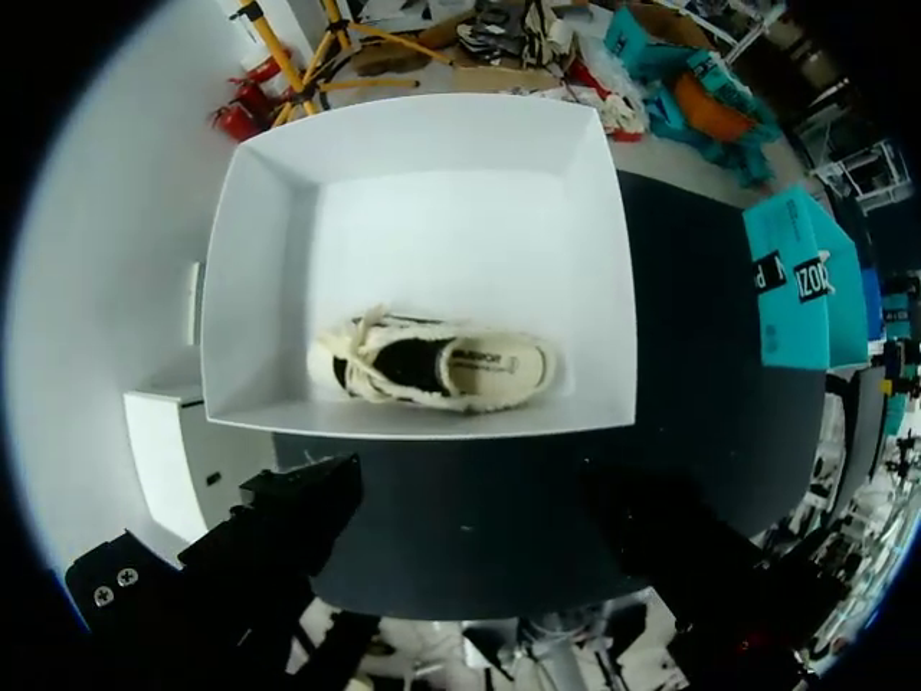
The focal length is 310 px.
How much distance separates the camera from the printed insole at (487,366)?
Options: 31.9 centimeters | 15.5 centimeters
31.9 centimeters
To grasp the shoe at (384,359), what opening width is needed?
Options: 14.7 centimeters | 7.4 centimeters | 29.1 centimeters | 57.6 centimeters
7.4 centimeters
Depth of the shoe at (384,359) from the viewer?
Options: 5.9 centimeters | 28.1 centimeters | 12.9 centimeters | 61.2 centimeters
28.1 centimeters
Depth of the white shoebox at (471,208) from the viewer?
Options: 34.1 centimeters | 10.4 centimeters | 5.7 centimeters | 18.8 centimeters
34.1 centimeters
